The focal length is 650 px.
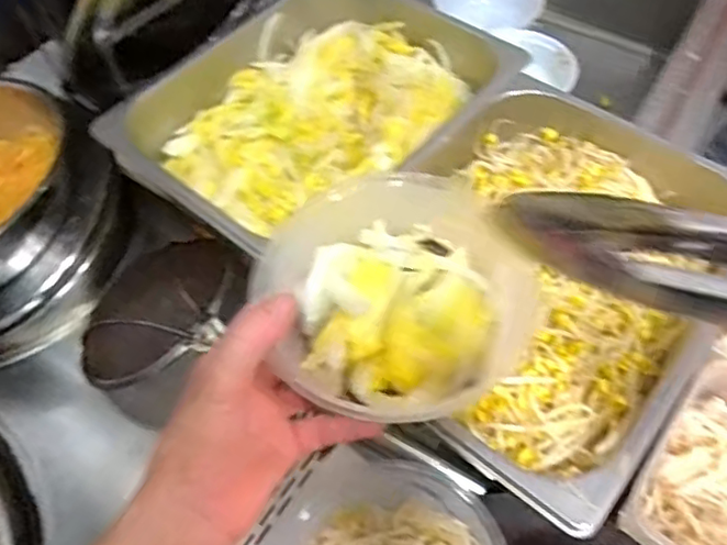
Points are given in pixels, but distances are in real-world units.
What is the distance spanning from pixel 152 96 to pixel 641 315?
459mm

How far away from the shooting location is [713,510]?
0.478 m

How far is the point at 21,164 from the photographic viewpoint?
0.668 metres

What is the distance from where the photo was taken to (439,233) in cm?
38.8

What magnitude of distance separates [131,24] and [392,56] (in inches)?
9.79

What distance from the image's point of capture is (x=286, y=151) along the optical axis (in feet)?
2.021

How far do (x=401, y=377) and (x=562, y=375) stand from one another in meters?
0.175

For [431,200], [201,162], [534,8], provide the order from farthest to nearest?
[534,8], [201,162], [431,200]

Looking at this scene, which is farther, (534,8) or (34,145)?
(534,8)

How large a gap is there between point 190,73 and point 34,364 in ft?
1.092

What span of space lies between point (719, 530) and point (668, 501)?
0.038 meters

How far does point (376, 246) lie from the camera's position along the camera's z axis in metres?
0.385

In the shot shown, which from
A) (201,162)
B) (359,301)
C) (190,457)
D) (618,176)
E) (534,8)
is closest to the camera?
(190,457)

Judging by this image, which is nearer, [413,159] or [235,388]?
[235,388]

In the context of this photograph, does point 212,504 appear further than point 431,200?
No

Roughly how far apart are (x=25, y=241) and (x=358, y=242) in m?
0.390

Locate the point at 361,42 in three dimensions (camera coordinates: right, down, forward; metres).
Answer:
(-0.002, -0.236, 0.665)

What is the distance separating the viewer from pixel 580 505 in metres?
0.386

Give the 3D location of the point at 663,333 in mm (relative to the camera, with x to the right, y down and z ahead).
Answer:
(222, 45, 478)

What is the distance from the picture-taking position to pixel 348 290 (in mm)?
358

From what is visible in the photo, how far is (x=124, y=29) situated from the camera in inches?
22.07

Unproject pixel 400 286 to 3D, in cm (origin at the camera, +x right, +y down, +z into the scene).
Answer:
(2.1, 0.8, 36.4)

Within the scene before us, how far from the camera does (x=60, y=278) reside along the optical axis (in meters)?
0.630
